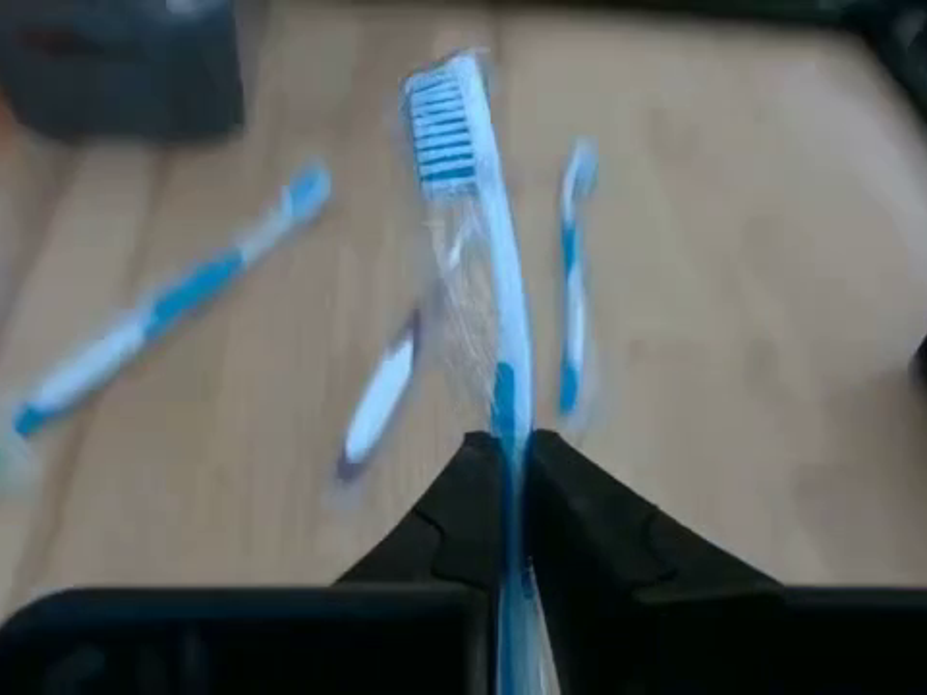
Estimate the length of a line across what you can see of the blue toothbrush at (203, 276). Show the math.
True span ≈ 18.3 cm
Opposite edges: (13, 428), (329, 177)
Span in the image = √((329 − 13)² + (428 − 177)²) = 404 px
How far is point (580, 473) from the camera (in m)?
0.086
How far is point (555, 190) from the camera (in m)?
0.361
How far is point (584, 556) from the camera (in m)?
0.070
